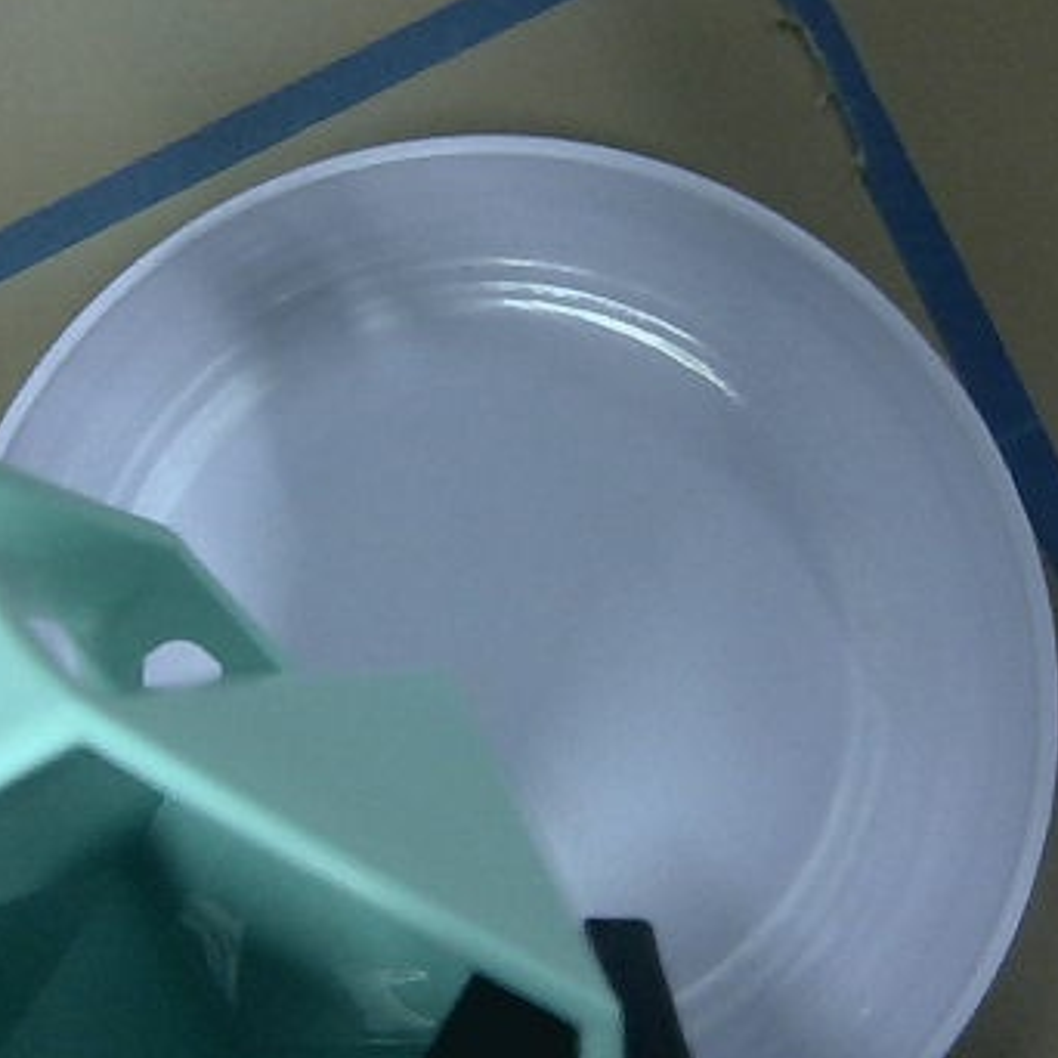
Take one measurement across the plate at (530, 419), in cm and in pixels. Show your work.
Physical span ≈ 18.1 cm
Edge pixels: (238, 199), (1029, 888)
Span in the image = √((1029 - 238)² + (888 - 199)²) = 1049 px
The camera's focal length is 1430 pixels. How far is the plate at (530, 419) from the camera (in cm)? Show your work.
Depth = focal length × physical span / span in the image = 1430 × 18.1 / 1049 = 24.7 cm
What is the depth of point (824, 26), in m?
0.275
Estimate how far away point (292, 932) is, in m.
0.204
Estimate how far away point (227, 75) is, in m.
0.286
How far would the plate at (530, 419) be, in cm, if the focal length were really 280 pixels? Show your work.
Depth = focal length × physical span / span in the image = 280 × 18.1 / 1049 = 4.8 cm
